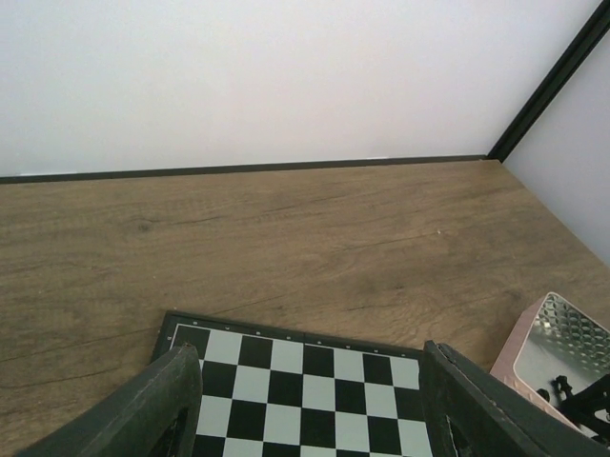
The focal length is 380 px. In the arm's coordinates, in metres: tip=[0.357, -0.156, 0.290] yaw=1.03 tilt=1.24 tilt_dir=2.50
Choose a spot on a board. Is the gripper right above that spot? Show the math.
Board: at (289, 394)
Spot straight below the gripper: below the picture
Error right in the picture ≈ 0.048 m
Error up in the picture ≈ 0.097 m
Picture right, in the arm's axes = (cos(yaw), sin(yaw)) = (cos(1.03), sin(1.03)) = (0.515, 0.857)
Picture up, in the arm's axes = (-sin(yaw), cos(yaw)) = (-0.857, 0.515)
Move = error right × picture right + error up × picture up = 0.048 × (0.515, 0.857) + 0.097 × (-0.857, 0.515) = (-0.058, 0.091) m
Target = tip + move = (0.357, -0.156) + (-0.058, 0.091) = (0.299, -0.065) m
Length of the move = √((-0.058)² + 0.091²) = 0.108 m
Lined up (within 0.02 m)? 0.108 ≥ 0.02, so no
